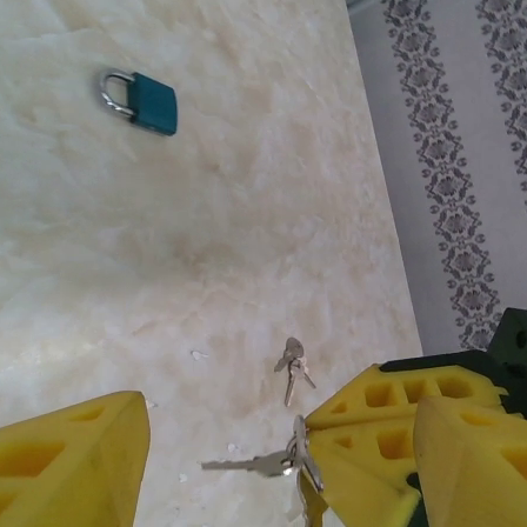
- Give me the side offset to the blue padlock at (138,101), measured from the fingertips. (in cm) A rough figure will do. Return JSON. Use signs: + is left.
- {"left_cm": 10}
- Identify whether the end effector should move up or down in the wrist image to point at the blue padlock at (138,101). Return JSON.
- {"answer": "up"}
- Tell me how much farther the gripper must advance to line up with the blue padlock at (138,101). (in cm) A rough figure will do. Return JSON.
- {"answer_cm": 26}
